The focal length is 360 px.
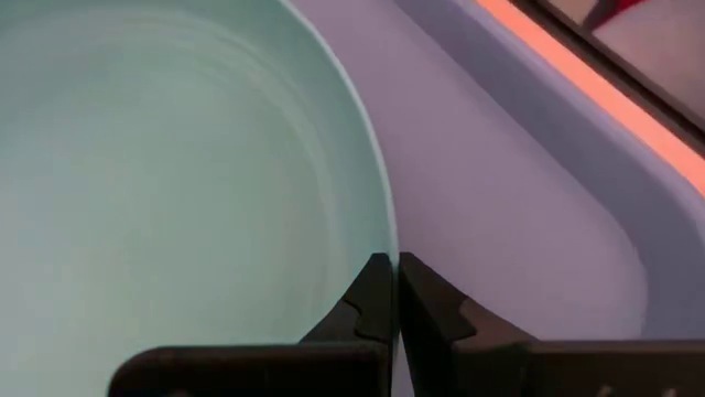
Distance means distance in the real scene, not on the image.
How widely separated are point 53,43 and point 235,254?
0.122 m

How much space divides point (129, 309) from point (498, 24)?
0.219 meters

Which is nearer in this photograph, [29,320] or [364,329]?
[364,329]

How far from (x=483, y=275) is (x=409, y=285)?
8.0 cm

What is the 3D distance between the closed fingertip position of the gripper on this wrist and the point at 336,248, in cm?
3.1

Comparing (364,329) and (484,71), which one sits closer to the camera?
(364,329)

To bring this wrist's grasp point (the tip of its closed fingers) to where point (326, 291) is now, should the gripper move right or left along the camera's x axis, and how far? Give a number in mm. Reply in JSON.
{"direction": "left", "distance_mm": 21}

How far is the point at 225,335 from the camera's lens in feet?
0.468

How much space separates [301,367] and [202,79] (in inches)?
5.67

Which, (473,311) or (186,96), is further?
(186,96)

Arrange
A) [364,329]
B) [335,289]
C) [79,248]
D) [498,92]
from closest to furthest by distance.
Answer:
[364,329] → [335,289] → [79,248] → [498,92]

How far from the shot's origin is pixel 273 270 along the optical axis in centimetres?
14.3

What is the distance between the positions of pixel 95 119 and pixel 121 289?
76 millimetres

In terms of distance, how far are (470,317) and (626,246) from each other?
0.413 ft

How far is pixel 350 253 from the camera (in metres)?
0.132

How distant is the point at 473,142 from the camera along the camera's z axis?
0.581ft

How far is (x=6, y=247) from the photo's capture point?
0.153 metres

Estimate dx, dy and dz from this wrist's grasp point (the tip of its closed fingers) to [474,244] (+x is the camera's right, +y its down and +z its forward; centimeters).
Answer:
(4.2, -0.1, 4.7)

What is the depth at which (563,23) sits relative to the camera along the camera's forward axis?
20.7 centimetres

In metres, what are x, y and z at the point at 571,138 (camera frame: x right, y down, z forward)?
(0.099, -0.030, 0.163)

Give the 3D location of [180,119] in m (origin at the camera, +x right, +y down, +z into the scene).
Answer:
(-0.075, -0.036, 0.152)

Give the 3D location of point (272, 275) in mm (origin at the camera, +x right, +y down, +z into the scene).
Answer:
(-33, 29, 142)

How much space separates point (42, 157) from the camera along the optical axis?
0.157m

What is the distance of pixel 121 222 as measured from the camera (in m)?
0.156

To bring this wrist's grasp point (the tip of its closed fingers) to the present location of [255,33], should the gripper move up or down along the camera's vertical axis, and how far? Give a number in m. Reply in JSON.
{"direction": "up", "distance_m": 0.084}

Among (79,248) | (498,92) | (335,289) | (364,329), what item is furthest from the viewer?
(498,92)

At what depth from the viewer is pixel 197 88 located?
0.149 meters
